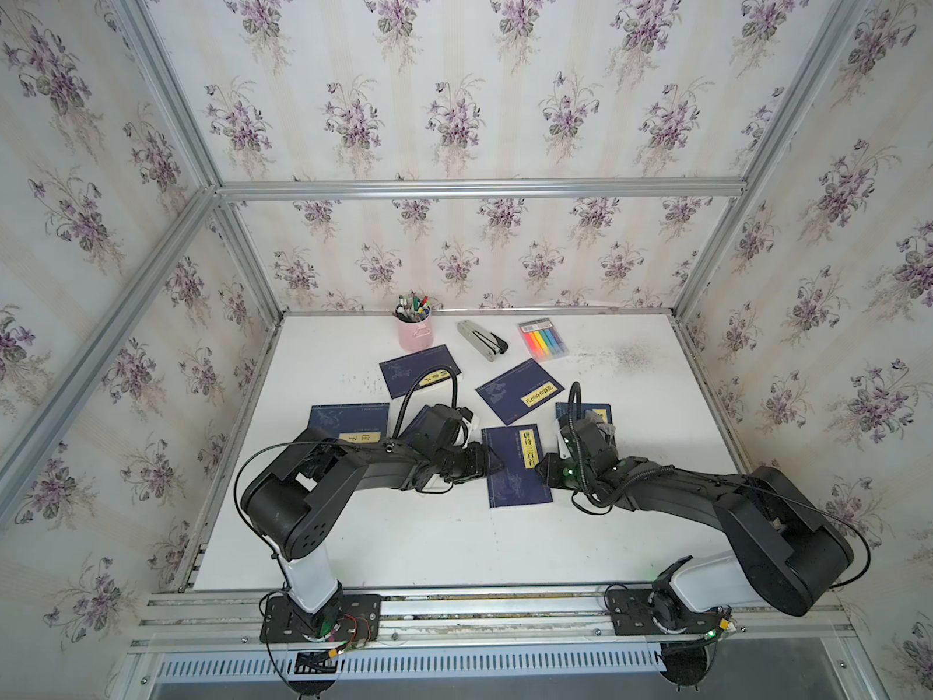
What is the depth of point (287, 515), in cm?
46.9
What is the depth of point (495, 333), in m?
1.167
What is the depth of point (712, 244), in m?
1.095
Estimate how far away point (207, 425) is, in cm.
96.6
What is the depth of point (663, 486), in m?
0.578
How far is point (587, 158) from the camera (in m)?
0.957
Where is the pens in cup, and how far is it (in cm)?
(410, 309), 109.4 cm
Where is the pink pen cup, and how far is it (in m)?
(414, 336), 1.080 m
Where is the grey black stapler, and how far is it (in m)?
(485, 343), 1.135 m
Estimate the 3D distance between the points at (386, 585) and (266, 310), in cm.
82.4
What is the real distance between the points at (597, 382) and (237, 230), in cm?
96.7
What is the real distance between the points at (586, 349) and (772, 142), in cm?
59.5
